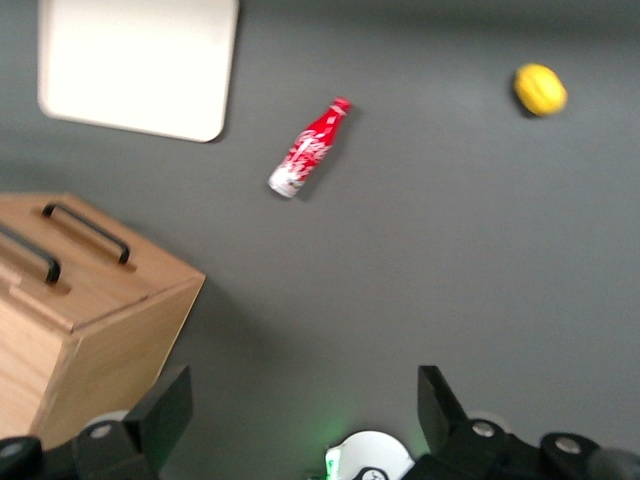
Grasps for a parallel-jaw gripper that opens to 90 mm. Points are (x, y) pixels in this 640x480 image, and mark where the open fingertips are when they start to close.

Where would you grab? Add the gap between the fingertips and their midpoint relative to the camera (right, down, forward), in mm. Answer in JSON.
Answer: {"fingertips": [[295, 135], [327, 161]], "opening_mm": 74, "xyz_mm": [-23, -164, 682]}

